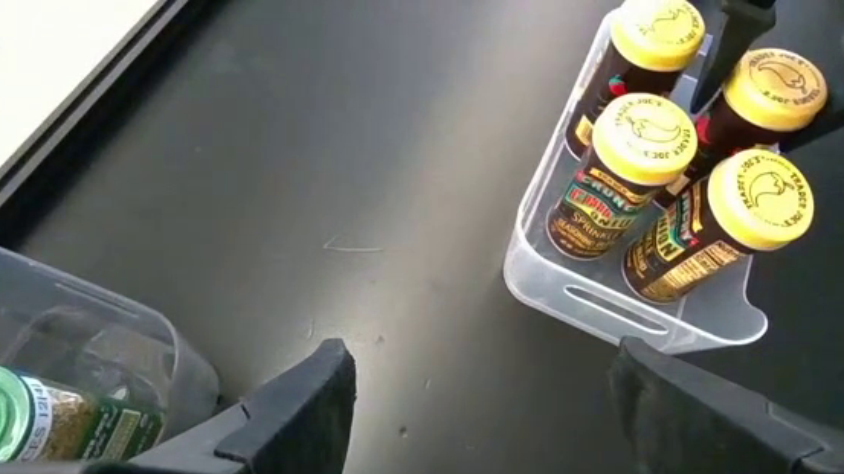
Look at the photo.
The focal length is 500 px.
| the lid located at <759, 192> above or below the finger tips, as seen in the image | above |
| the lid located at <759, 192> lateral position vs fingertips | right by 0.14m |
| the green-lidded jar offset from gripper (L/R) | left by 0.16m |
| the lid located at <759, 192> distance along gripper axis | 0.14m |
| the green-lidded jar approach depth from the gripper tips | 0.05m |
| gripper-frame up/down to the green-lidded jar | down by 0.05m |
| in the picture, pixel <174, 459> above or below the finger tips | below |
